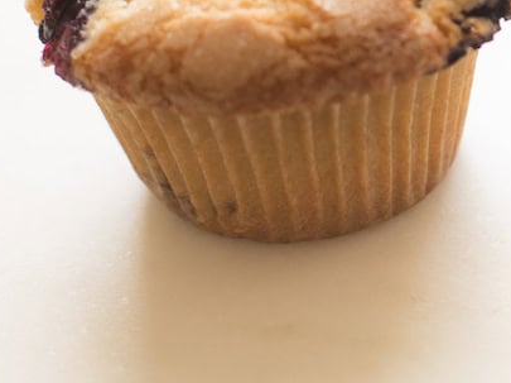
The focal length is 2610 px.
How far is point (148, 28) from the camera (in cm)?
43.5
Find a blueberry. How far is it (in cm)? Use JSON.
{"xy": [67, 8], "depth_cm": 44.6}
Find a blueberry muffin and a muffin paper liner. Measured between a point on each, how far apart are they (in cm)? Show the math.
Blueberry muffin: pixel (285, 24), depth ~ 43.5 cm
Muffin paper liner: pixel (298, 157), depth ~ 44.8 cm
Gap across the image ~ 2.4 cm
Depth gap = 44.8 - 43.5 = 1.3 cm
Straight-line distance = sqrt(gap across the image**2 + depth gap**2) = sqrt(2.4**2 + 1.3**2) = 2.7 cm
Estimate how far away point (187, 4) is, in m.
0.439
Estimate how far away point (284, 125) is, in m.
0.442
